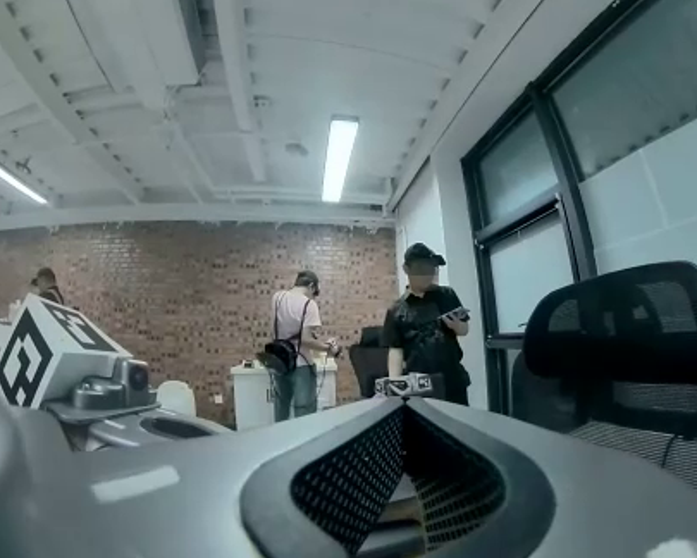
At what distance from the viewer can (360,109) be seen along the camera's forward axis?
1.940m

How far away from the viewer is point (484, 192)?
1926 mm

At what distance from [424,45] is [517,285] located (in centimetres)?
175.3

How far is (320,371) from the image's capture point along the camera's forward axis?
96.57 inches

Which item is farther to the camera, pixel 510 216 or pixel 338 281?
pixel 338 281

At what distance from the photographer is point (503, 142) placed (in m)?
1.633

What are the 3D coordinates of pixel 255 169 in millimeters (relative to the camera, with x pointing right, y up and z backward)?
(-965, 1085, -2531)

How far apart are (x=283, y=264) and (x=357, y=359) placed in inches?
60.62

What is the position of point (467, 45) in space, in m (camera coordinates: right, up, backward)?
(0.698, 1.569, -1.243)

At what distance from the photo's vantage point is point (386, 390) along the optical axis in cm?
116.9

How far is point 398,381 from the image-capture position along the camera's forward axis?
3.771 ft

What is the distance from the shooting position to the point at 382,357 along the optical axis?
77.69 inches

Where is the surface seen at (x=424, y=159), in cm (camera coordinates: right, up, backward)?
(67.4, 113.3, -222.5)

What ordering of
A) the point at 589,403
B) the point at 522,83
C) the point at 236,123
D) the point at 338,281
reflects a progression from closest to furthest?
the point at 589,403 < the point at 522,83 < the point at 236,123 < the point at 338,281

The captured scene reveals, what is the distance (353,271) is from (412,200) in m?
1.089

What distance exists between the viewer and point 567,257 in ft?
3.570

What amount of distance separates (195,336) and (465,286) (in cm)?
286.7

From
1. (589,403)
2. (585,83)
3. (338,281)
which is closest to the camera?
(589,403)

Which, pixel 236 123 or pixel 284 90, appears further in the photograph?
pixel 236 123

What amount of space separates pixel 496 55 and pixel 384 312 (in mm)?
2700

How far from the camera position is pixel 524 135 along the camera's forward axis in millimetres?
1401

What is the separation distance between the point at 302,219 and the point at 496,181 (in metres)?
2.191
